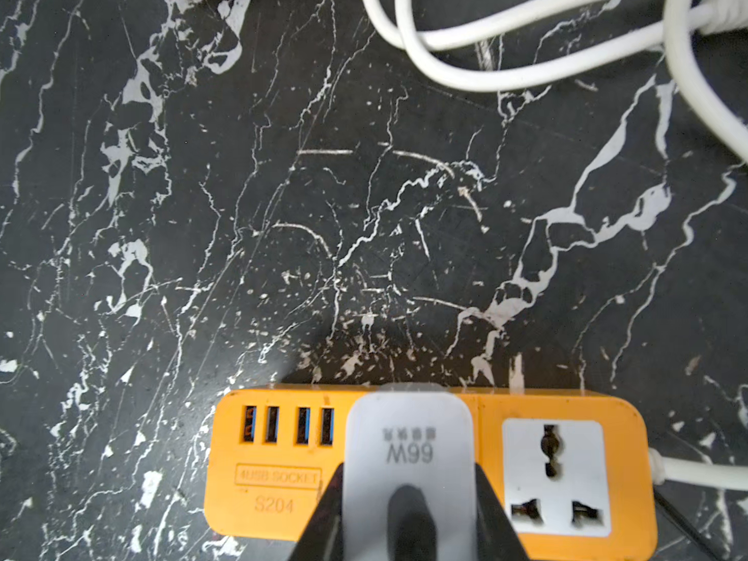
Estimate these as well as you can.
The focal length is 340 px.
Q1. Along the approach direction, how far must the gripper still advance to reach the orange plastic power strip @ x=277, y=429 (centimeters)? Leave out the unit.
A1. 3.7

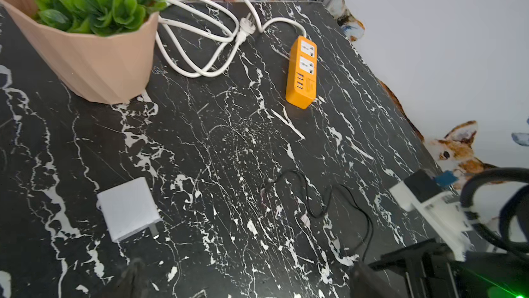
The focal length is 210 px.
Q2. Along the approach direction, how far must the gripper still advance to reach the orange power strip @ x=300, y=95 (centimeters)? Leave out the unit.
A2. 33.9

